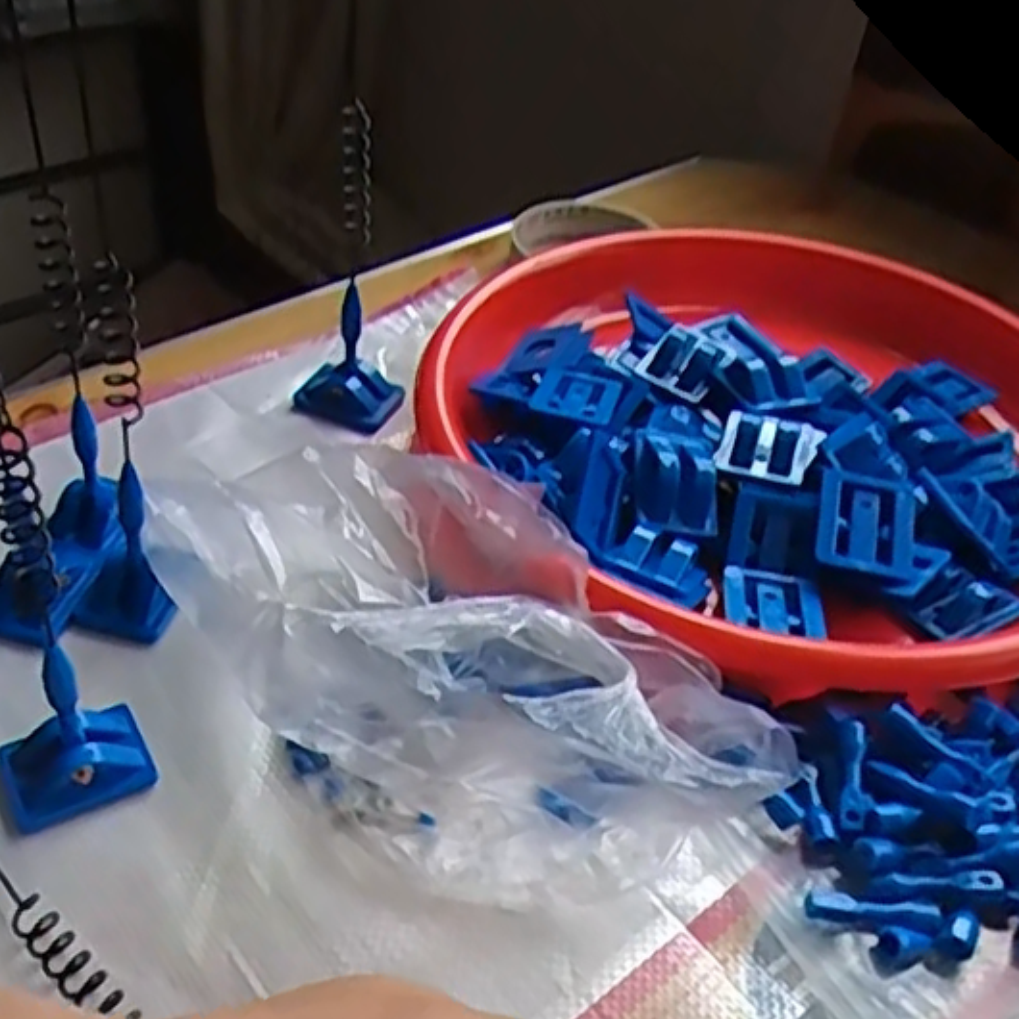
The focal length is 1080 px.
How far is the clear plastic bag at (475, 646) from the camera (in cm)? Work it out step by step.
Edge pixels: (184, 471), (634, 887)
True span ≈ 20.0 cm
Span in pixels = sqrt((634 - 184)^2 + (887 - 471)^2) = 613 px
Distance from the camera = focal length * true span / span in pixels = 1080 * 20.0 / 613 = 35.2 cm
